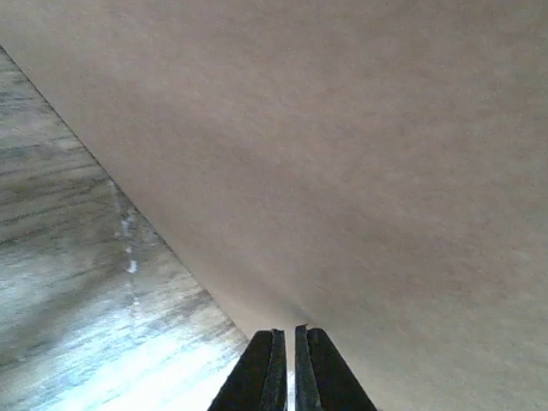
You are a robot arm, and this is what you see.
The distance between the lens and the surface at x=118, y=213 is 11.8 centimetres.
In camera coordinates, the surface at x=31, y=268 has a depth of 10.4 centimetres.
The estimated depth of the surface at x=460, y=366 from the camera is 7.9 centimetres.
